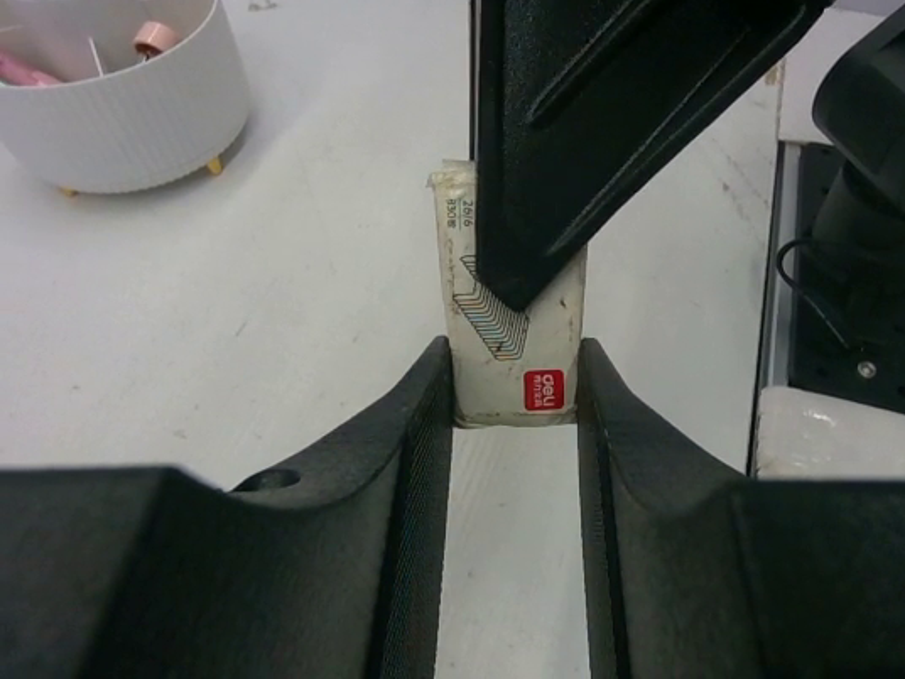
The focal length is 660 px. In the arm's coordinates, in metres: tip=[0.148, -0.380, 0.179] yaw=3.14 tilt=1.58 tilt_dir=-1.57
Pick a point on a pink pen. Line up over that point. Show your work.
Pink pen: pixel (39, 80)
Where the gripper would land: (514, 387)
Offset right in the image ~ -0.266 m
Offset up in the image ~ 0.238 m
Image right, in the arm's axes = (cos(yaw), sin(yaw)) = (cos(3.14), sin(3.14)) = (-1.000, 0.002)
Image up, in the arm's axes = (-sin(yaw), cos(yaw)) = (-0.002, -1.000)
Move = offset right * image right + offset up * image up = -0.266 * (-1.000, 0.002) + 0.238 * (-0.002, -1.000) = (0.266, -0.239) m
New position = tip + move = (0.148, -0.380) + (0.266, -0.239) = (0.414, -0.619) m
Distance to move = sqrt(0.266**2 + (-0.239)**2) = 0.358 m
Lined up before the move (within 0.02 m)? 0.358 >= 0.02, so no
